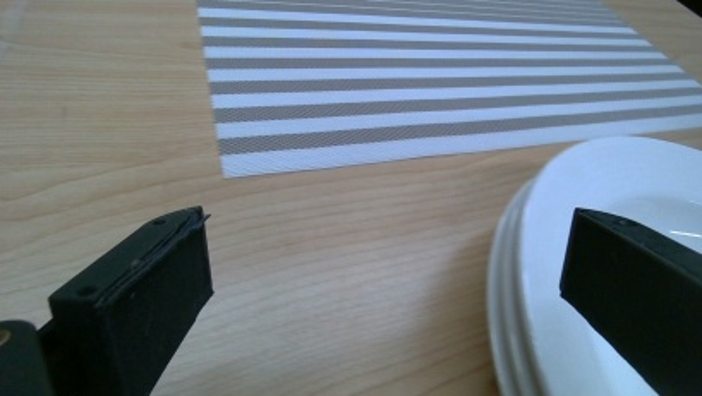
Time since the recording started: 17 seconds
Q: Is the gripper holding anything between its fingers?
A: no, nothing
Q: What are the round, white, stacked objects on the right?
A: plates
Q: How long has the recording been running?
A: 17 seconds
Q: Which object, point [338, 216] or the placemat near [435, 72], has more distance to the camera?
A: the placemat near [435, 72]
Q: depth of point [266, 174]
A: approx. 18.3cm
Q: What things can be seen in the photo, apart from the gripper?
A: a striped placemat, white plates, a wooden table
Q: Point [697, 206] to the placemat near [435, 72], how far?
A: approx. 17.0cm
